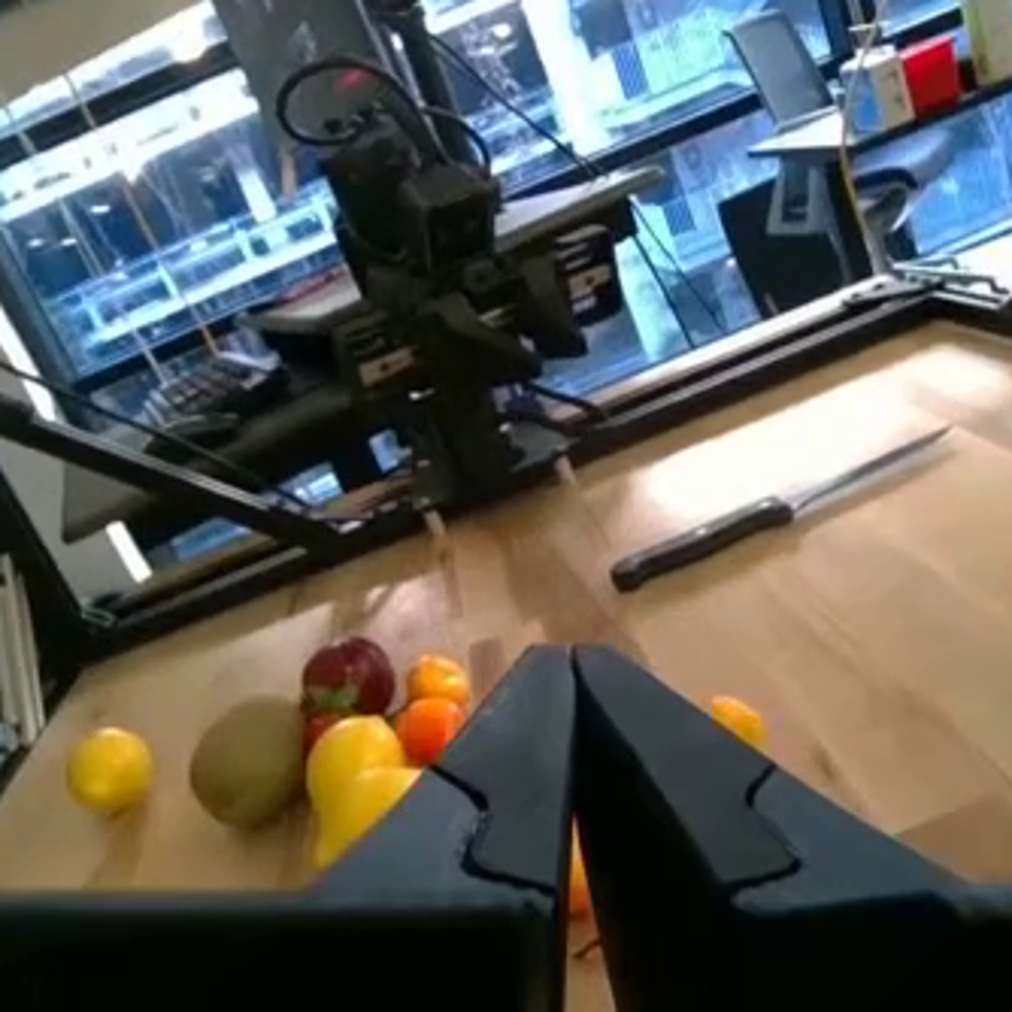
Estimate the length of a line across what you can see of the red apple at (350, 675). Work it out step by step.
Real span: about 4.6 cm
Opposite edges: (304, 675), (395, 675)
Apparent span = 395 - 304 = 91 px
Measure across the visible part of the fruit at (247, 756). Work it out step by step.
Real span: about 5.9 cm
Opposite edges: (241, 825), (253, 701)
Apparent span = sqrt((253 - 241)^2 + (825 - 701)^2) = 125 px
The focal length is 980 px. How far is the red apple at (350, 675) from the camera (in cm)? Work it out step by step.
Depth = focal length * real span / apparent span = 980 * 4.6 / 91 = 49.5 cm
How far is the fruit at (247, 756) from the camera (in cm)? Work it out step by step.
Depth = focal length * real span / apparent span = 980 * 5.9 / 125 = 46.3 cm
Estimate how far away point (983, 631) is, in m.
0.395
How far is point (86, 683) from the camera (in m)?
0.746
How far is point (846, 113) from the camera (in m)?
2.312
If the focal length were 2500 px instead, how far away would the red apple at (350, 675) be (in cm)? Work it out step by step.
Depth = focal length * real span / apparent span = 2500 * 4.6 / 91 = 126.4 cm
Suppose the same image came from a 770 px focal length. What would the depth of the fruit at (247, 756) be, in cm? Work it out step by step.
Depth = focal length * real span / apparent span = 770 * 5.9 / 125 = 36.3 cm
